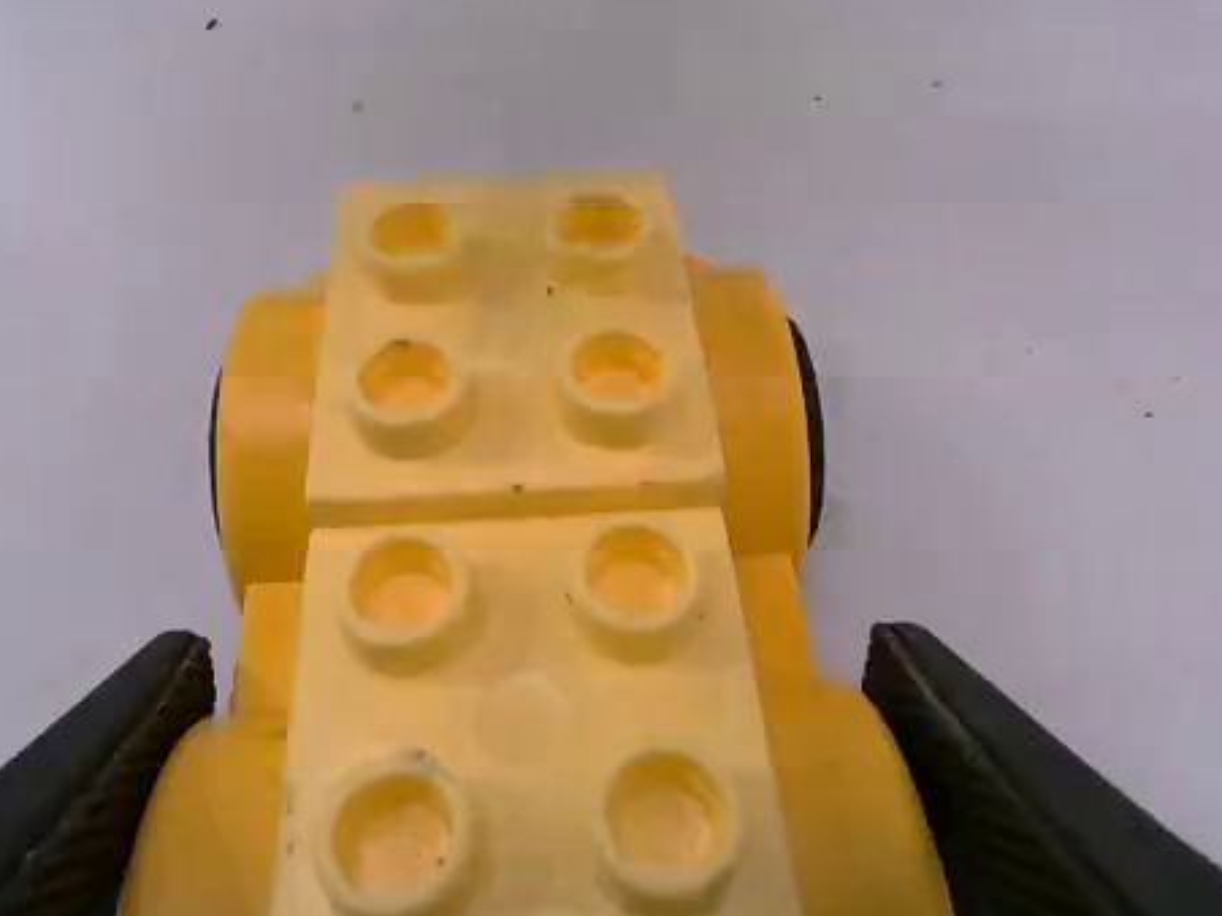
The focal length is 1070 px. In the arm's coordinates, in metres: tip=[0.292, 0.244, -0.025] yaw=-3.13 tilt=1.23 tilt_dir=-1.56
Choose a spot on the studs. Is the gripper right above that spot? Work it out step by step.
Studs: pixel (616, 380)
Spot straight below the gripper: (558, 692)
Gap right in the image ≈ 0.005 m
Gap up in the image ≈ 0.014 m
Image right, in the arm's axes = (cos(yaw), sin(yaw)) = (cos(-3.13), sin(-3.13)) = (-1.000, -0.012)
Image up, in the arm's axes = (-sin(yaw), cos(yaw)) = (0.012, -1.000)
Move = gap right * image right + gap up * image up = 0.005 * (-1.000, -0.012) + 0.014 * (0.012, -1.000) = (-0.005, -0.014) m
Target = tip + move = (0.292, 0.244) + (-0.005, -0.014) = (0.287, 0.230) m
Distance to move = sqrt((-0.005)^2 + (-0.014)^2) = 0.015 m
Lined up (within 0.02 m)? 0.015 < 0.02, so yes
